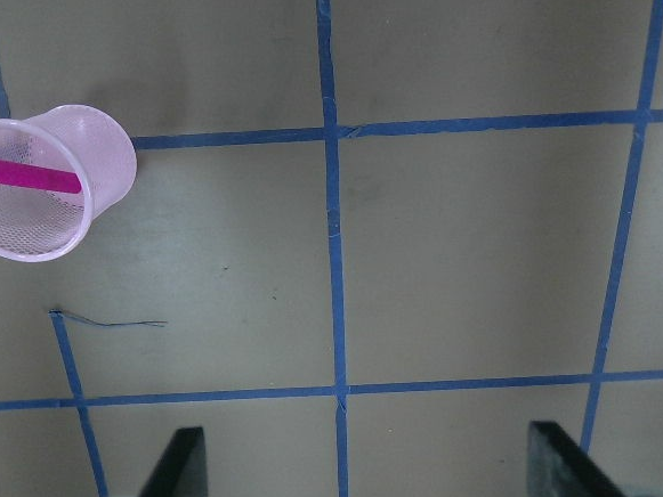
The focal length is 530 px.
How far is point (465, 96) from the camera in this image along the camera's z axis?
1.298 feet

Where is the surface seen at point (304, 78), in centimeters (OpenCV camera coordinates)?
(-2.0, -12.6, 38.9)

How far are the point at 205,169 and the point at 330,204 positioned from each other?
4.02 inches

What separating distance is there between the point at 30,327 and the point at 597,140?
50.1 centimetres

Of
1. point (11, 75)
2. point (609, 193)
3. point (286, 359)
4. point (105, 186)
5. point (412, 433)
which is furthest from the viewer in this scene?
point (412, 433)

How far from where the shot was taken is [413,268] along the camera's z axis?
450 mm

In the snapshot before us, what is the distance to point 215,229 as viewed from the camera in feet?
1.42

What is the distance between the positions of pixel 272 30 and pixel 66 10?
14.5 centimetres

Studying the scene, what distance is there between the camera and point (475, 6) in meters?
0.37

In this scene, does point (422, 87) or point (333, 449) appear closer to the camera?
point (422, 87)

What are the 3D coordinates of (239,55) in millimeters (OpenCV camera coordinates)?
(-67, -141, 382)

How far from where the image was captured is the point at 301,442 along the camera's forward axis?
20.46 inches

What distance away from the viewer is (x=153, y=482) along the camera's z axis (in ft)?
0.38

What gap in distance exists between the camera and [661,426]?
1.707 ft

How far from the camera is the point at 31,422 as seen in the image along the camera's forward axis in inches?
19.89

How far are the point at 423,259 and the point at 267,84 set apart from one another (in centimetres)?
19.0

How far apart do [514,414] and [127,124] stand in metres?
0.43

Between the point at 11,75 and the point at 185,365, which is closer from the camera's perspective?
the point at 11,75

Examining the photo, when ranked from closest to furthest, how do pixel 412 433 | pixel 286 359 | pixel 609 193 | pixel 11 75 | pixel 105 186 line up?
pixel 105 186, pixel 11 75, pixel 609 193, pixel 286 359, pixel 412 433

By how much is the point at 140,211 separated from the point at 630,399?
18.93 inches

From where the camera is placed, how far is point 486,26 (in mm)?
377

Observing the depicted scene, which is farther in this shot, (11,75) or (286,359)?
(286,359)

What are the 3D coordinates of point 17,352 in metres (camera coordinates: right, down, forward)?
(-0.284, 0.094, 0.475)
